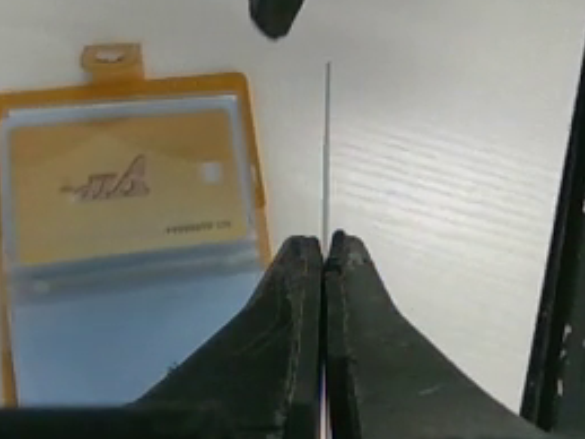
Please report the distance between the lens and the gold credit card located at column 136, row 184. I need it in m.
approximately 0.340m
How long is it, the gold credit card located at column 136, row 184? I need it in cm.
approximately 8.5cm
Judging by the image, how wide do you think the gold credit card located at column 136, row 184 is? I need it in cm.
approximately 5.3cm
